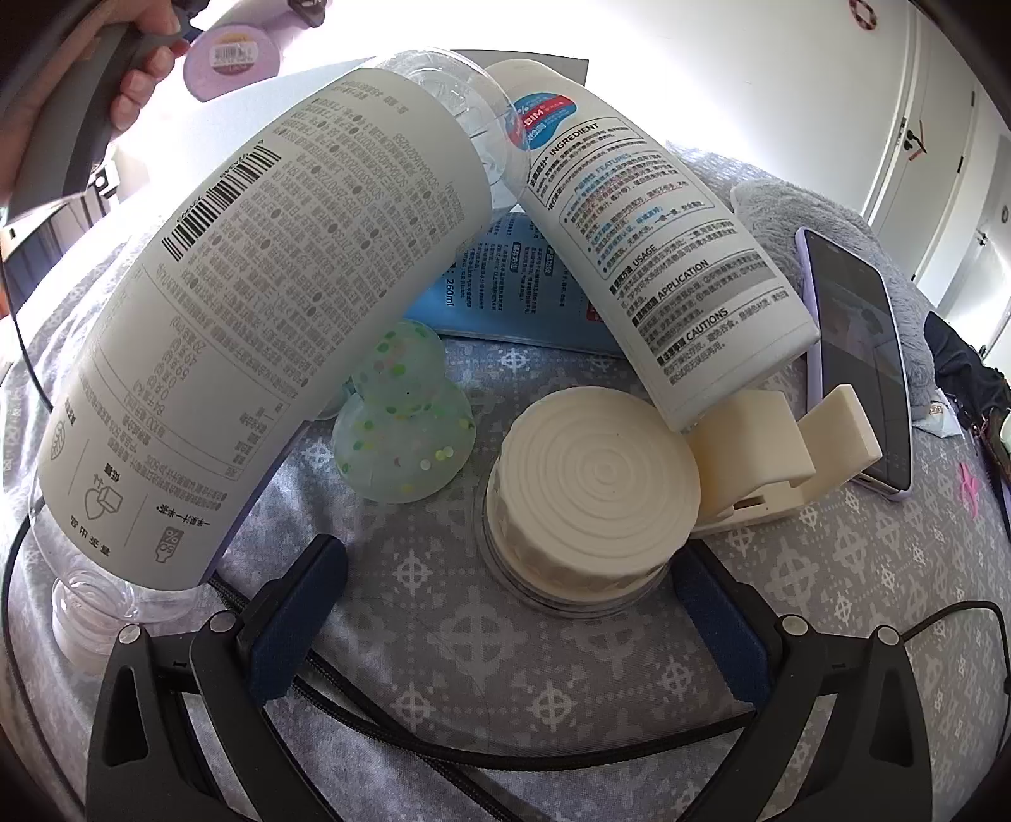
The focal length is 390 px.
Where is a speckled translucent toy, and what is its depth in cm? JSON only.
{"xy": [405, 424], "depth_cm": 10.6}
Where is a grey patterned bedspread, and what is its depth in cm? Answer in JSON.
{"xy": [443, 633], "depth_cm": 8.6}
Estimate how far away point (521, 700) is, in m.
0.08
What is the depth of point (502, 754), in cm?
6.8
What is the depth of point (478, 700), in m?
0.08
